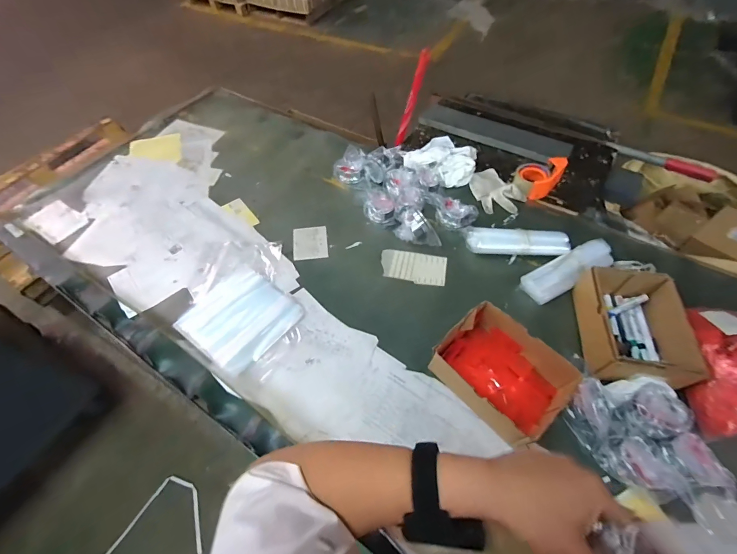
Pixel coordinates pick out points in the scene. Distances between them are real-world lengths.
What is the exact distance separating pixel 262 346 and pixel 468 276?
1.588 ft

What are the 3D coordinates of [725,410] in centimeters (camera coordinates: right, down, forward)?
(58.2, 21.7, 55.4)

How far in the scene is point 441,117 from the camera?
1085 mm

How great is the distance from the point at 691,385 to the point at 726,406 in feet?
0.16

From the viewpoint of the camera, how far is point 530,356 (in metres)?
0.62

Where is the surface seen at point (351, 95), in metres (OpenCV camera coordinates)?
(-0.110, -1.172, 2.201)

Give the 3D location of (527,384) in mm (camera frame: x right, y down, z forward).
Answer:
(283, 191, 604)

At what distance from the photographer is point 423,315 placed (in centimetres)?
72.2

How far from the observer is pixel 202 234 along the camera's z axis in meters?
0.87

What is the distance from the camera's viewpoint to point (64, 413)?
1.25m

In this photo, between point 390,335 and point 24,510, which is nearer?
point 390,335

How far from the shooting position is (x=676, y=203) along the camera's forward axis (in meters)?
1.12

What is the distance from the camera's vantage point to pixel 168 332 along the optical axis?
69.4 centimetres

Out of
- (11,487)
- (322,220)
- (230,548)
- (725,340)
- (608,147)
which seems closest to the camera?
(230,548)

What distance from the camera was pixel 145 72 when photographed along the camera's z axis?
2081 millimetres

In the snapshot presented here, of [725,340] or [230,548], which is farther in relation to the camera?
[725,340]

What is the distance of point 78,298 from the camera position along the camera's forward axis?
75.9 centimetres

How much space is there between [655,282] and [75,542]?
74.47 inches

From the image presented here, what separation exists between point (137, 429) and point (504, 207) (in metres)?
1.60

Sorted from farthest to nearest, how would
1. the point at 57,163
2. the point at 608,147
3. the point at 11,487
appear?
the point at 57,163 > the point at 11,487 > the point at 608,147

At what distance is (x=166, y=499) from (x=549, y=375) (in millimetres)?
1398

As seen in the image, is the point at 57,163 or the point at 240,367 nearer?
the point at 240,367

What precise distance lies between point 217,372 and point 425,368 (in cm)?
40.0
